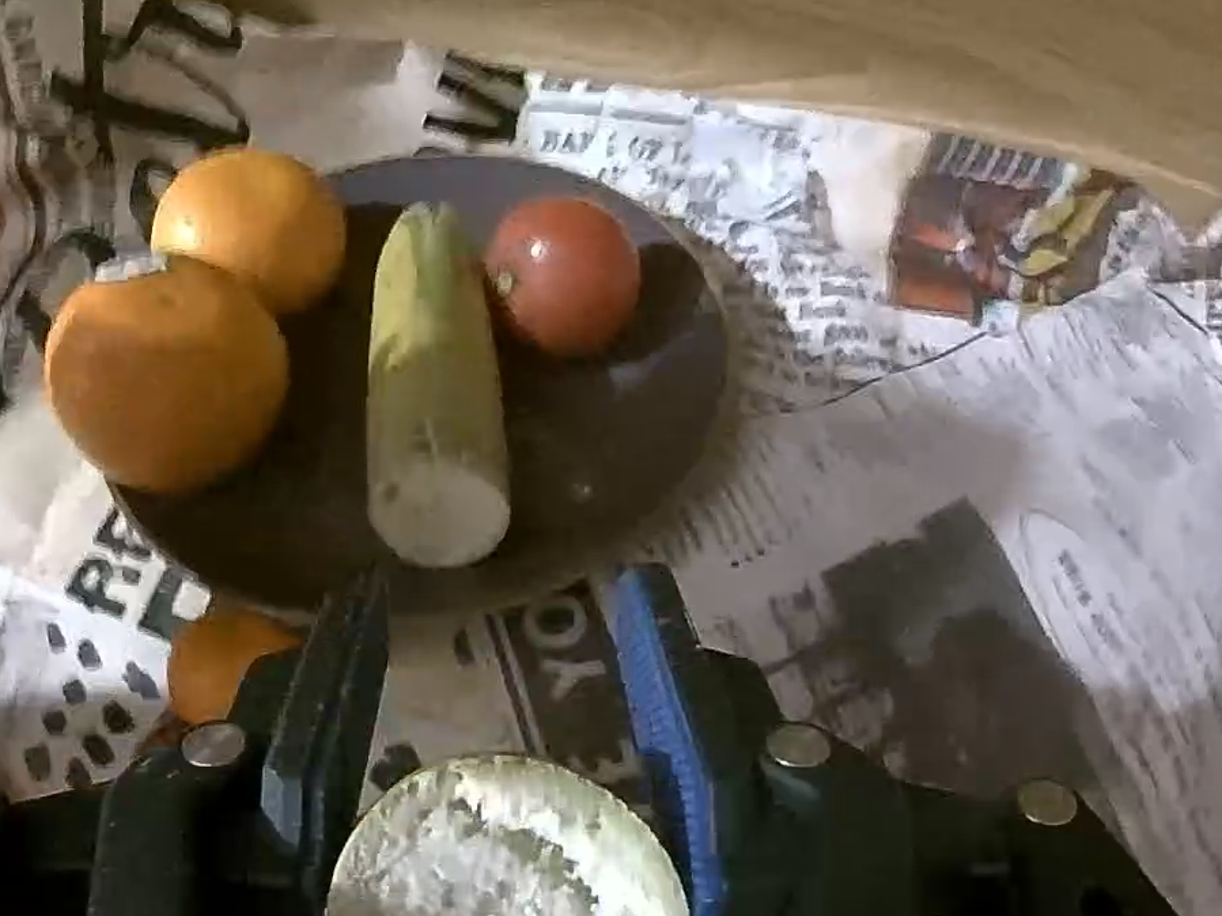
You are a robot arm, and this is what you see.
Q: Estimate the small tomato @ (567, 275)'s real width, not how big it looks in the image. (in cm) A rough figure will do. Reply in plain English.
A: Around 4 cm, I'd say.
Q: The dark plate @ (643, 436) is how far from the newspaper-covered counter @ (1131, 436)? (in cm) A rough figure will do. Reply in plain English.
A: roughly 18 cm
